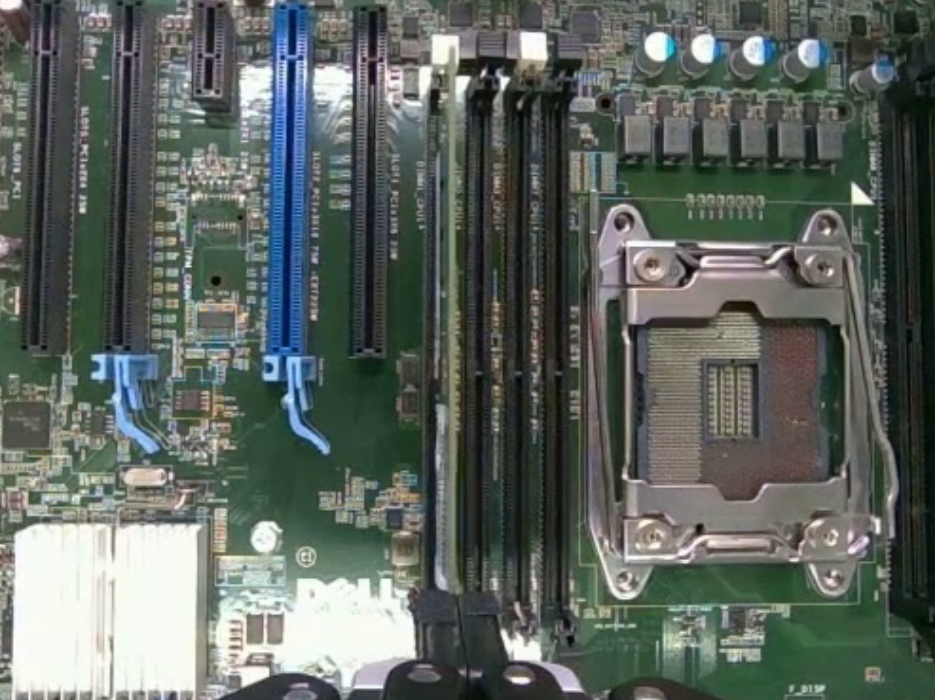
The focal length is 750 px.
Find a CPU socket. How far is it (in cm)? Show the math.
Position in the image: (734, 418)
Edges: (741, 243), (741, 562)
Span in pixels = 562 - 243 = 319 px
Actual span ≈ 8.4 cm
Depth = focal length · actual span / span in pixels = 750 · 8.4 / 319 = 19.7 cm
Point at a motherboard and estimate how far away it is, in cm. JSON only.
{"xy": [330, 243], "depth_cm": 19.8}
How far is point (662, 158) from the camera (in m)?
0.20
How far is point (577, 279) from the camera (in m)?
0.20
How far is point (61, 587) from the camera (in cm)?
18.3
